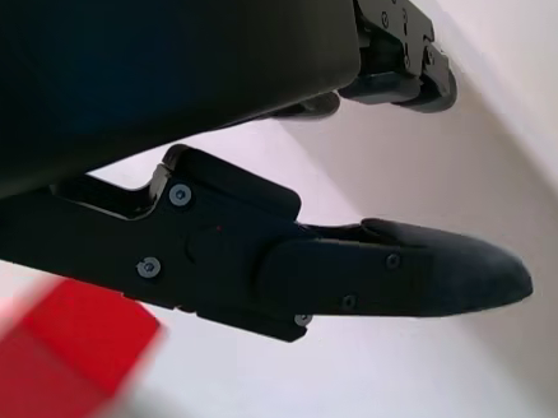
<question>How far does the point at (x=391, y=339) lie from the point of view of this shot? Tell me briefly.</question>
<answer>The camera is separated from the point at (x=391, y=339) by 36.9 cm.</answer>
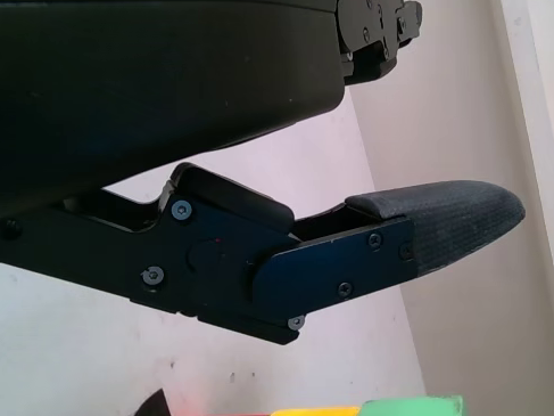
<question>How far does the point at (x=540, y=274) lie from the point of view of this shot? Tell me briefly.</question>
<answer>The camera is separated from the point at (x=540, y=274) by 56.6 cm.</answer>
